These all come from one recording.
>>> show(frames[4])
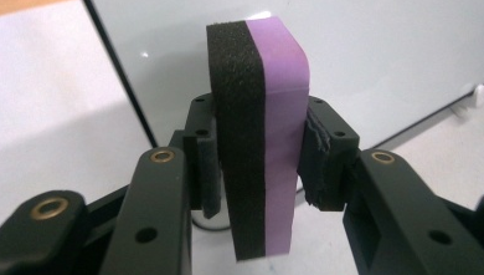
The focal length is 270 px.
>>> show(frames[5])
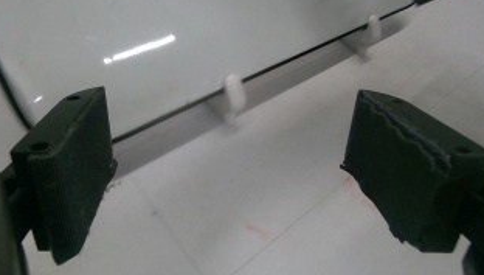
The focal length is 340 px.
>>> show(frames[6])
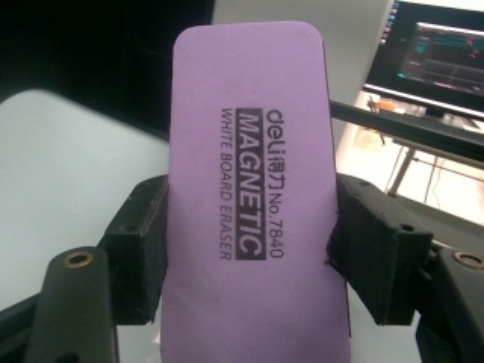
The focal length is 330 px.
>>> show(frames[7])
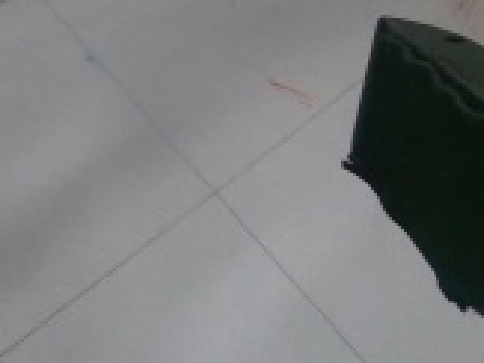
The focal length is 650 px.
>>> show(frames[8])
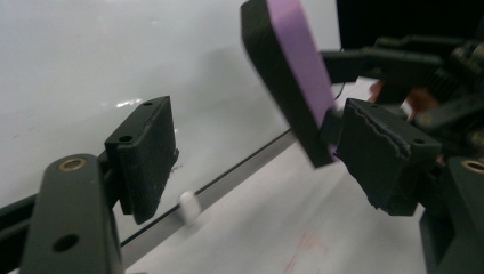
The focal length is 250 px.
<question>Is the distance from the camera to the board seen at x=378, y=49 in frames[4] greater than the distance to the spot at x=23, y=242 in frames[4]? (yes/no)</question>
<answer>Yes</answer>
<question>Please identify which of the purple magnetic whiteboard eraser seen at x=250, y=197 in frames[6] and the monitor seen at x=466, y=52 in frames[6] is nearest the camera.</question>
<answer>The purple magnetic whiteboard eraser, I think.</answer>
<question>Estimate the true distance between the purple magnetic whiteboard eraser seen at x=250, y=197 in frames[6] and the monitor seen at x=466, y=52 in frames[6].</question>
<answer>Roughly 1512 millimetres in a straight line.</answer>
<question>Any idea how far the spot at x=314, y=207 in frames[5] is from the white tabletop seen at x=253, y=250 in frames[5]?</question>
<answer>My estimate is 51 millimetres.</answer>
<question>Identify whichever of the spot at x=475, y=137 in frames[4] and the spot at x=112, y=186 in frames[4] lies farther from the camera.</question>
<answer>The spot at x=475, y=137 in frames[4] is the more distant one.</answer>
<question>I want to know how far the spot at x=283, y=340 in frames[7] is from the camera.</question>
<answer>158 millimetres.</answer>
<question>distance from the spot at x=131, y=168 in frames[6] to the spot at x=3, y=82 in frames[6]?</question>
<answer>Around 982 millimetres.</answer>
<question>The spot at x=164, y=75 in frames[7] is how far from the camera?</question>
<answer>It's 178 millimetres away.</answer>
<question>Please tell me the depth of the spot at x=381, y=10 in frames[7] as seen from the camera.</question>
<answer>The depth is 218 millimetres.</answer>
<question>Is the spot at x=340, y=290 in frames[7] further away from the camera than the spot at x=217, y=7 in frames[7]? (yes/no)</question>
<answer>No</answer>
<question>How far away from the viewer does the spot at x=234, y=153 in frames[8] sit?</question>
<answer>The camera is 216 millimetres from the spot at x=234, y=153 in frames[8].</answer>
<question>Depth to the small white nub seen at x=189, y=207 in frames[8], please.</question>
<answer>The depth is 182 millimetres.</answer>
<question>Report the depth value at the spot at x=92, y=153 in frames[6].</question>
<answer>156 millimetres.</answer>
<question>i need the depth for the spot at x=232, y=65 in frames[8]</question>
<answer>Somewhere near 205 millimetres.</answer>
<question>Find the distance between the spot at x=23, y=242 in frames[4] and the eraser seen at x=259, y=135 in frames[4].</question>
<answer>I get 70 millimetres.</answer>
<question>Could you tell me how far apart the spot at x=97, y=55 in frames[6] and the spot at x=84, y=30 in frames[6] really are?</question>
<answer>That's roughly 93 millimetres.</answer>
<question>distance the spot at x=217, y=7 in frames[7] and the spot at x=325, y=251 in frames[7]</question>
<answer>Straight line: 78 millimetres.</answer>
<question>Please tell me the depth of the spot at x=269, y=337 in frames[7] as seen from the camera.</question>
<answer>About 157 millimetres from the camera.</answer>
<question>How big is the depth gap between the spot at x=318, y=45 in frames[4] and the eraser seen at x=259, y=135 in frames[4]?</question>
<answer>My estimate is 64 millimetres.</answer>
